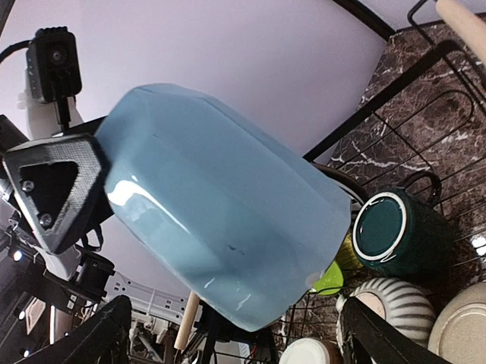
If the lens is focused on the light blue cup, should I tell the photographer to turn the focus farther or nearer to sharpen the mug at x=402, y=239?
farther
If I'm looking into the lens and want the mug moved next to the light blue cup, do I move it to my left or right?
right
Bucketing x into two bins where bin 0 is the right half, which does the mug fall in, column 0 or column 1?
column 0
